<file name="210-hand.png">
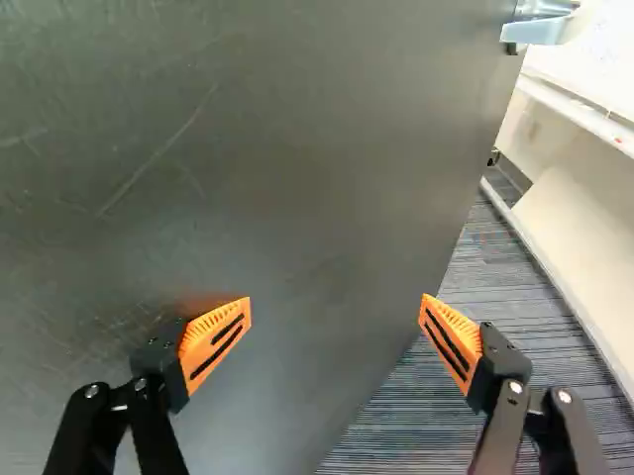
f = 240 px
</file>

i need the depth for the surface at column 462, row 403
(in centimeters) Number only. 81.6
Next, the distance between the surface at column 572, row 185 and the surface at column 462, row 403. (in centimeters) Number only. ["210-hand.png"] 103.0
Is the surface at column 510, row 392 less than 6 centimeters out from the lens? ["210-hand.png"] No
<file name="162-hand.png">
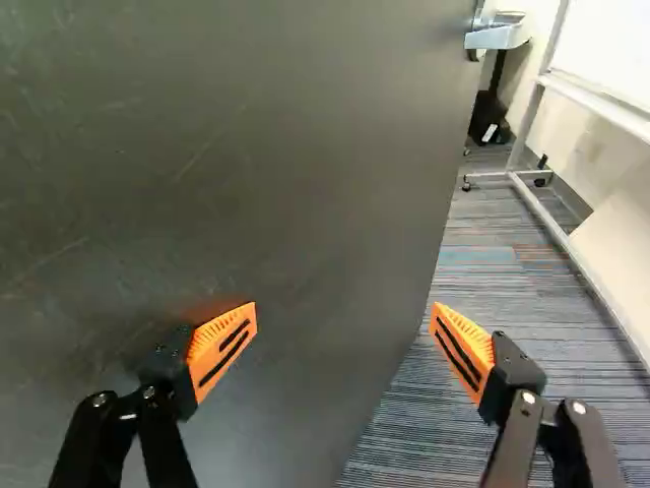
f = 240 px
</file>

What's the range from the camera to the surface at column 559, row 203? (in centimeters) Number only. 151.0
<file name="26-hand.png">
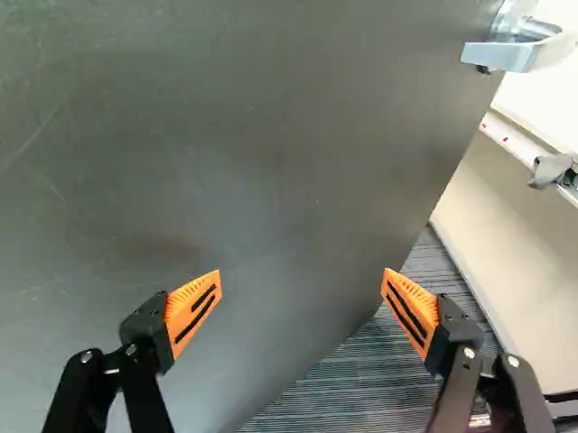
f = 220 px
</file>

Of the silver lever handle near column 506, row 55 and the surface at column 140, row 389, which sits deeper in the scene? silver lever handle near column 506, row 55
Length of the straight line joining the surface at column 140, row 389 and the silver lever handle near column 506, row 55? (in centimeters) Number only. 35.5
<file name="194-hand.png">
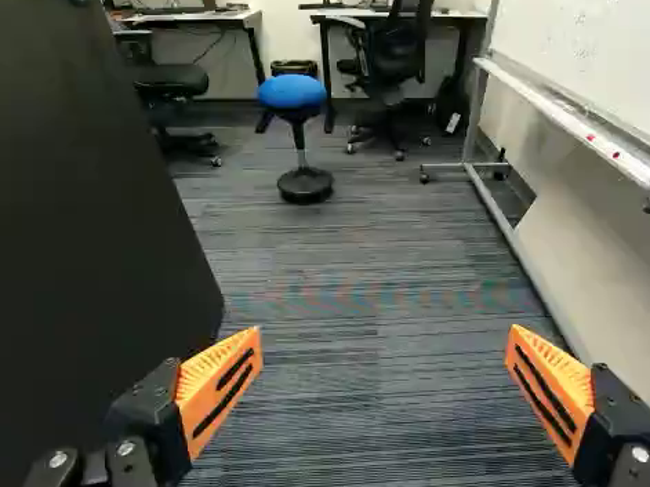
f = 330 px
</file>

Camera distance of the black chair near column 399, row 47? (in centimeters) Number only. 200.4
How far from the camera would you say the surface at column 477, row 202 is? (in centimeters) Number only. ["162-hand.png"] 161.9
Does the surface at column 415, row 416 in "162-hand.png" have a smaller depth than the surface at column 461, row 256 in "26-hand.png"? Yes
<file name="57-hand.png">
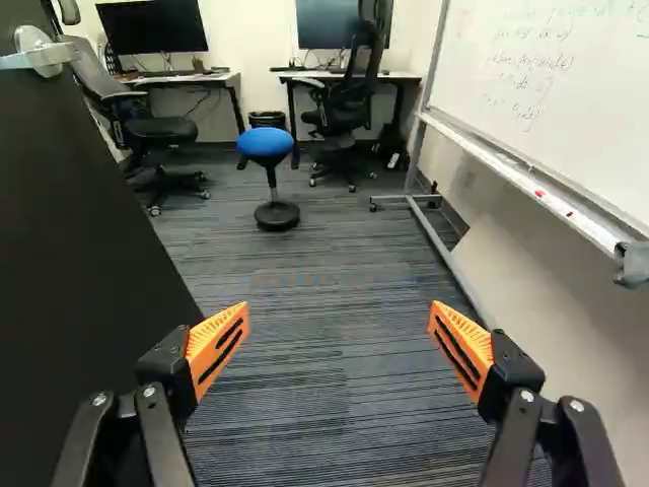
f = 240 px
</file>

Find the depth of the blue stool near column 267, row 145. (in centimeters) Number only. 129.4
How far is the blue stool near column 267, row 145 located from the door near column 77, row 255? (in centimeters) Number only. 104.1
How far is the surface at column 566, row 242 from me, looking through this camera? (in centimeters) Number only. 80.2
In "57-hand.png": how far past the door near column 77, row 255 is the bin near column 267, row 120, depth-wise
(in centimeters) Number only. 202.9
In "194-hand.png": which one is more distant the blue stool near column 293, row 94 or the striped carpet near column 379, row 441 blue stool
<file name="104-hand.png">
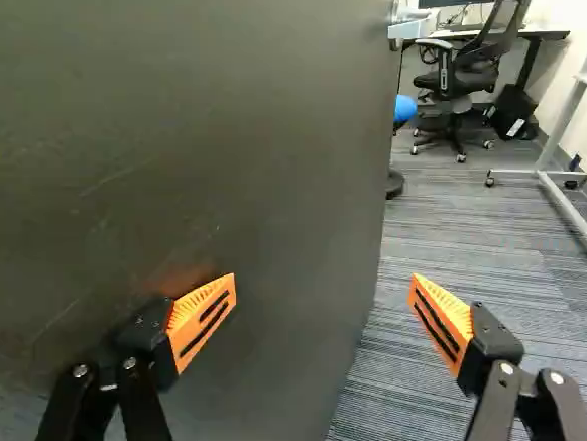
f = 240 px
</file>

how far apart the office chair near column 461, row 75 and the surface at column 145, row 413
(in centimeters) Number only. 215.5
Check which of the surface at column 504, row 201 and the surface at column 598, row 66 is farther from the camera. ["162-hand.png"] surface at column 504, row 201
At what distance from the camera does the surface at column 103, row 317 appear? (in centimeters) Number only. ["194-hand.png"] 66.9
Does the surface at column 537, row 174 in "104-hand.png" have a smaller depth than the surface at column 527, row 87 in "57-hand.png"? No
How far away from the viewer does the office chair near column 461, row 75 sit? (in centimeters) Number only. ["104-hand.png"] 153.8
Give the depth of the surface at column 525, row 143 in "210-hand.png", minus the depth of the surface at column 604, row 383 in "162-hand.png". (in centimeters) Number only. 62.9
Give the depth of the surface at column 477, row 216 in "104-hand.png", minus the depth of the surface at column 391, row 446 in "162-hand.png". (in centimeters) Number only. 54.8
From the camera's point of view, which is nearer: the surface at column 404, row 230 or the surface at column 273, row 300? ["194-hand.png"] surface at column 273, row 300
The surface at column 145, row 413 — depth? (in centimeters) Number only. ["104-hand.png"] 8.8
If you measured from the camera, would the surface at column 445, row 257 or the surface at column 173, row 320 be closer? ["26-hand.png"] surface at column 173, row 320
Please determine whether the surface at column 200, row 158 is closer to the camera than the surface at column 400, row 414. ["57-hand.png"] No
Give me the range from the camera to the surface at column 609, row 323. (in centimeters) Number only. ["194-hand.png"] 88.2
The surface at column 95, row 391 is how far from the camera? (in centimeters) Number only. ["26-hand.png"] 9.8
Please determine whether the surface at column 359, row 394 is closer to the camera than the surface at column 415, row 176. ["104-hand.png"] Yes
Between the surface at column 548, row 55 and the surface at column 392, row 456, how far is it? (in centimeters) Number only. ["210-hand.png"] 158.2
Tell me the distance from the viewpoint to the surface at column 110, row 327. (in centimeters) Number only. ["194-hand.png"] 68.9
